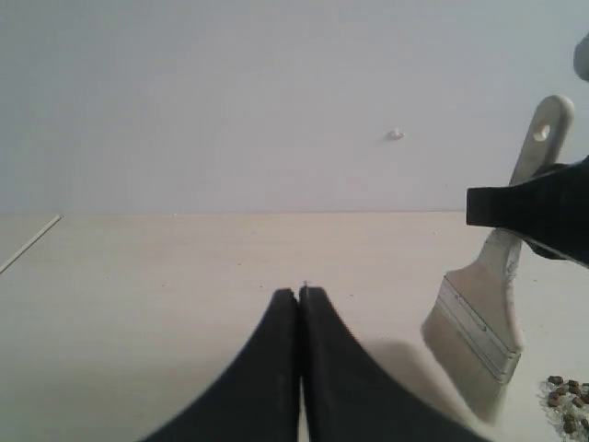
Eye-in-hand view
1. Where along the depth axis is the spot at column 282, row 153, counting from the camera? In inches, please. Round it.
26
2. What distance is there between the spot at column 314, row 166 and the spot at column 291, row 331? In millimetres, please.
591
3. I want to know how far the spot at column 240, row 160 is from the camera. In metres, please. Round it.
0.67
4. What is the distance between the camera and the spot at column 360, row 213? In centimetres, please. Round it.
71
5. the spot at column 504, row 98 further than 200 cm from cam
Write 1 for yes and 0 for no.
0
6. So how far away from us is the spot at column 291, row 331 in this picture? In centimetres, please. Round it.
9
